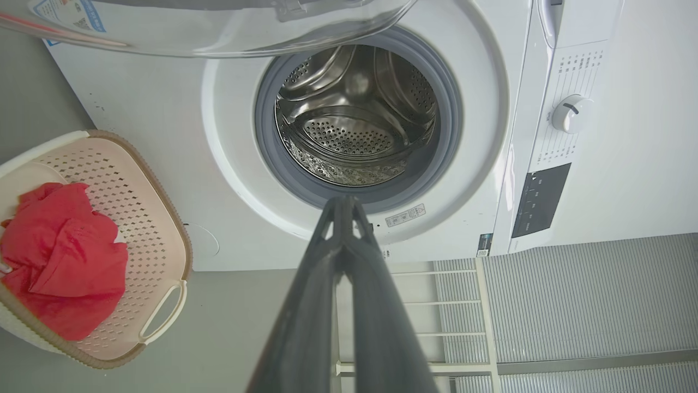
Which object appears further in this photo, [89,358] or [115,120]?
[115,120]

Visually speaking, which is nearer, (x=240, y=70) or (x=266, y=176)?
(x=240, y=70)

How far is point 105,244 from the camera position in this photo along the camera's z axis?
411mm

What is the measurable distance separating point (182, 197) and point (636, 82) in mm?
809

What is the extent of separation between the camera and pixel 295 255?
0.612 m

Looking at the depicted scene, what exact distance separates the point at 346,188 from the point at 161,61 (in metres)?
0.378

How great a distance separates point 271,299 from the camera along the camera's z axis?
44.16 inches

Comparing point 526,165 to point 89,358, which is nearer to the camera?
point 89,358

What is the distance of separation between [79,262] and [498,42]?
660mm

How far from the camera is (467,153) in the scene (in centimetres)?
45.7

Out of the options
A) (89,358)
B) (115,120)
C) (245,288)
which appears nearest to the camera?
(89,358)

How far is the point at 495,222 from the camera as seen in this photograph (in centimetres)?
52.0

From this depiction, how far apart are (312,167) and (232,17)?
284 mm

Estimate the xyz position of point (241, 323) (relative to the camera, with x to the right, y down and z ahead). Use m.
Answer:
(-0.356, 0.459, 0.906)

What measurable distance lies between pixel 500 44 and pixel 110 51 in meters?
0.570

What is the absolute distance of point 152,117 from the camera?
0.450 metres

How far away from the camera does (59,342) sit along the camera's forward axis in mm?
298

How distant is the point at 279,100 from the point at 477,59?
328mm

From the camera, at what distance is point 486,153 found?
0.452 m

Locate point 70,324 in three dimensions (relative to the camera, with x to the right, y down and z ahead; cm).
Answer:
(-40.1, 19.7, 36.8)

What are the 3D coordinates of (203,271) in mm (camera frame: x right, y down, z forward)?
(-406, 235, 759)

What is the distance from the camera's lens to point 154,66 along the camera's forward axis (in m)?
0.403

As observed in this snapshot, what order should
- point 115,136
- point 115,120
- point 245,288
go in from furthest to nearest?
point 245,288, point 115,120, point 115,136
